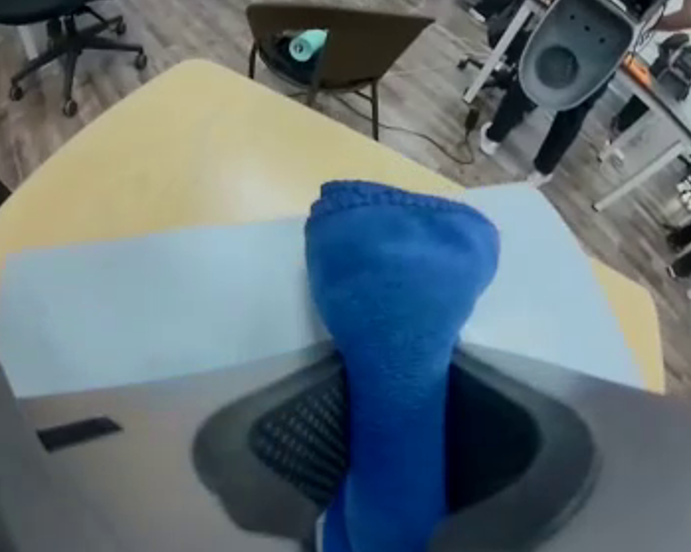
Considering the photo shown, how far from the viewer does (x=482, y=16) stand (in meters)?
2.267

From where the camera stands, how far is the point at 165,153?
21.4cm

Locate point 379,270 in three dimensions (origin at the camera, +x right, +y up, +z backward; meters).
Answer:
(0.009, 0.002, -0.085)

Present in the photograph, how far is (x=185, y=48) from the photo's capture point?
1.186 metres

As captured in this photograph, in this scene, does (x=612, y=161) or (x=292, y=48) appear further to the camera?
(x=612, y=161)

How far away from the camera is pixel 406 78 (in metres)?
1.498

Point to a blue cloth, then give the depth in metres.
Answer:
[393,339], 0.084 metres

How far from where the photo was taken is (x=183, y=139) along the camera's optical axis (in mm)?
221

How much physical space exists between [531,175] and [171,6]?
2417mm

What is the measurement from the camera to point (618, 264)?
1.342m

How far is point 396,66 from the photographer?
4.992ft

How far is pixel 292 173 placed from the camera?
0.761 ft

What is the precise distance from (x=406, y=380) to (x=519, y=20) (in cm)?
176.0

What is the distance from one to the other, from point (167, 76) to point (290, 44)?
23.32 inches

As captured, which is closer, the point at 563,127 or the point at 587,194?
the point at 563,127

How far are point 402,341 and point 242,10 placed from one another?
2194mm

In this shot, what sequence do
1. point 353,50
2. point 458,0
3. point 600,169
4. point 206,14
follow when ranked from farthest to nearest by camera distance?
1. point 458,0
2. point 600,169
3. point 206,14
4. point 353,50

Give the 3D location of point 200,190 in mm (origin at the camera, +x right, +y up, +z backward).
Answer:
(-109, 58, -212)
